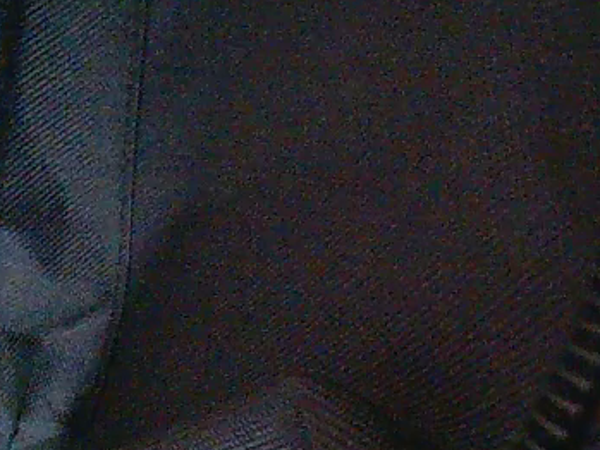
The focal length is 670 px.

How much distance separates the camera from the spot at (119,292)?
approx. 0.203 meters

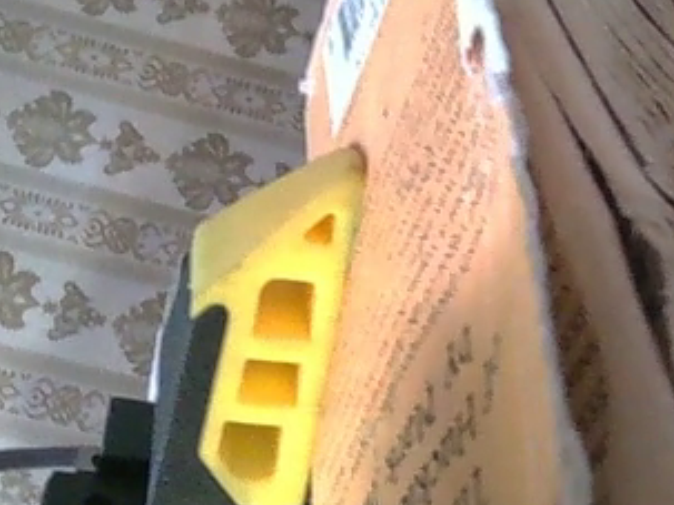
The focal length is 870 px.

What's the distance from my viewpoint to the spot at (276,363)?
approx. 0.146 meters

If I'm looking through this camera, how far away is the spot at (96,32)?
approx. 0.772 meters

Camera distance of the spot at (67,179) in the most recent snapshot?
approx. 0.747 meters

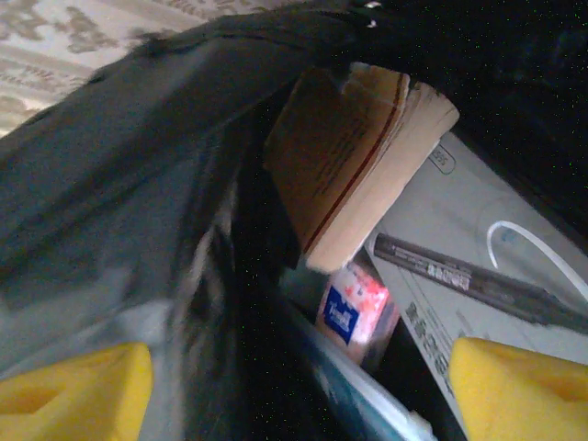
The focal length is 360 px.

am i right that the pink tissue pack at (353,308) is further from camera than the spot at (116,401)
yes

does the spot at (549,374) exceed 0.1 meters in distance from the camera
no

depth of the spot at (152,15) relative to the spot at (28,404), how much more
approx. 0.230 meters

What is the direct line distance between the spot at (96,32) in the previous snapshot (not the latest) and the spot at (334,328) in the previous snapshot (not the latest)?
approx. 0.690 meters

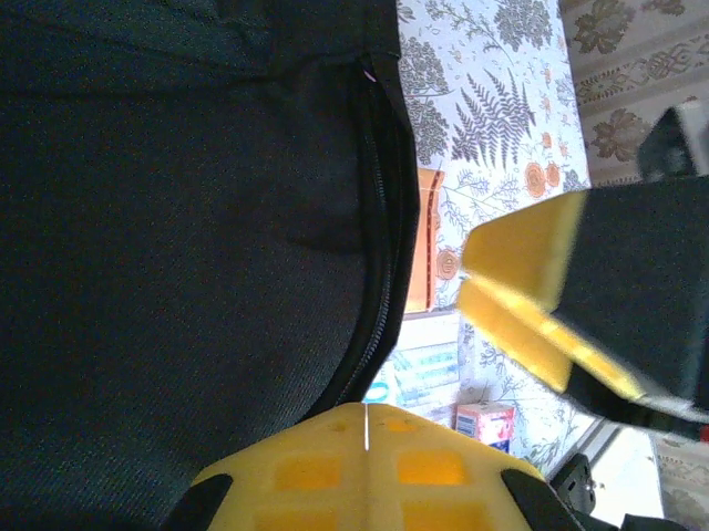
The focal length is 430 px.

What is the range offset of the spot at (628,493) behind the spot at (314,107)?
approx. 0.318 meters

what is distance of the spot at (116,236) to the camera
approx. 0.185 meters

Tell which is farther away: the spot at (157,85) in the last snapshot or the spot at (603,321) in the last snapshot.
the spot at (157,85) in the last snapshot

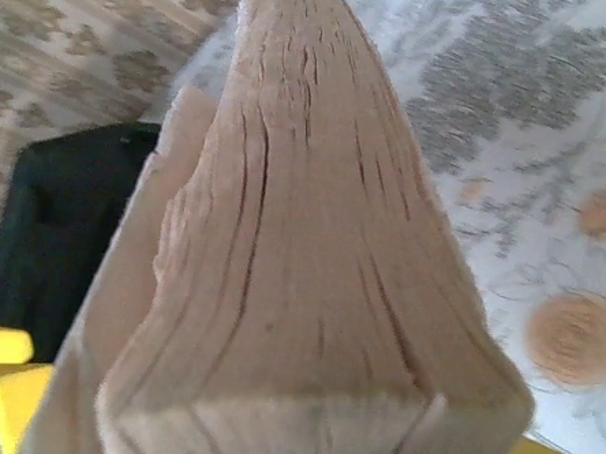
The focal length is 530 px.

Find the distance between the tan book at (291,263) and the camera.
approx. 0.061 meters

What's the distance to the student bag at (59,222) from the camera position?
approx. 0.483 meters

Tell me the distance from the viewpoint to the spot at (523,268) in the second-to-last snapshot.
approx. 0.116 meters

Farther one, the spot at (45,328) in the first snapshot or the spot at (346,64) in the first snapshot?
the spot at (45,328) in the first snapshot

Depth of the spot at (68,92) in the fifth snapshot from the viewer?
approx. 0.658 meters

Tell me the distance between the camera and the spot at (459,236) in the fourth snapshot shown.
approx. 0.383 meters

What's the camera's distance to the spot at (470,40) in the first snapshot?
approx. 0.150 meters

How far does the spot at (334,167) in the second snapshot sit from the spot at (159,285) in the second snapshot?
approx. 0.603 meters

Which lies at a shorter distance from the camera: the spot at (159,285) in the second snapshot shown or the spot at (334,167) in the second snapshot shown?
the spot at (334,167) in the second snapshot shown

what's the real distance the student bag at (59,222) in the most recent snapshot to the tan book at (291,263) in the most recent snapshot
approx. 0.477 meters

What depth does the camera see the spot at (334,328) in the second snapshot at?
approx. 0.143 meters

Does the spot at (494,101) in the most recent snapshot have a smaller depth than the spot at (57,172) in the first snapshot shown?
no

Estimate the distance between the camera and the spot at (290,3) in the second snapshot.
approx. 0.781 meters

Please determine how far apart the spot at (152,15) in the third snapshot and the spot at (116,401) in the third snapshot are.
approx. 0.320 meters

